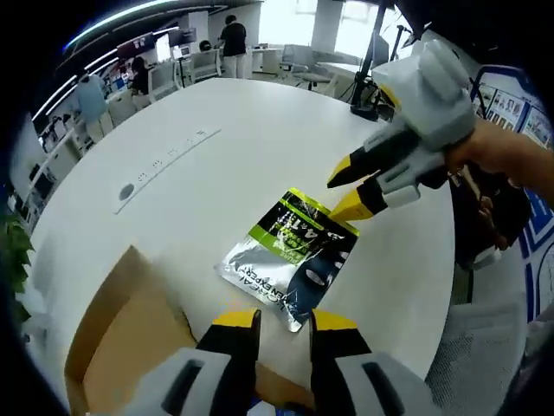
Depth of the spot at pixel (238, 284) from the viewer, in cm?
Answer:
19.4 cm.
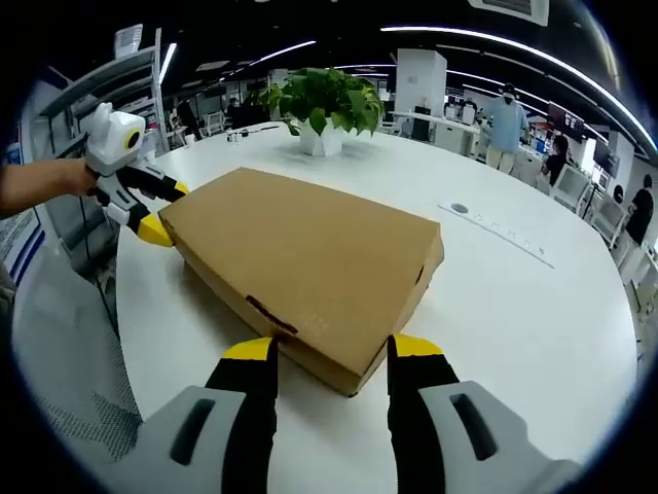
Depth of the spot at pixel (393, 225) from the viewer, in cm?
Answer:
17.1 cm.
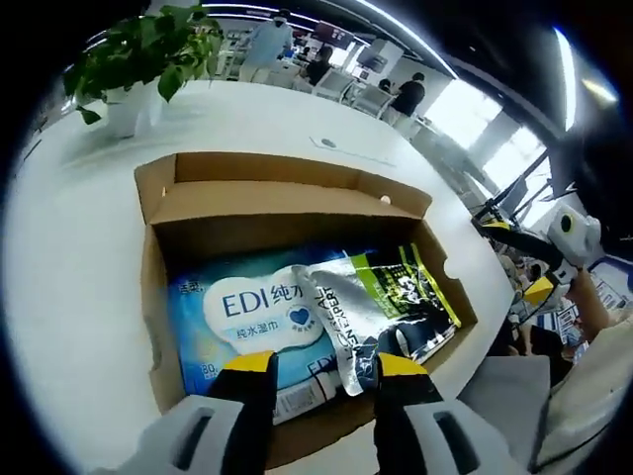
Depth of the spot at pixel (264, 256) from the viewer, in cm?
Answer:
18.1 cm.
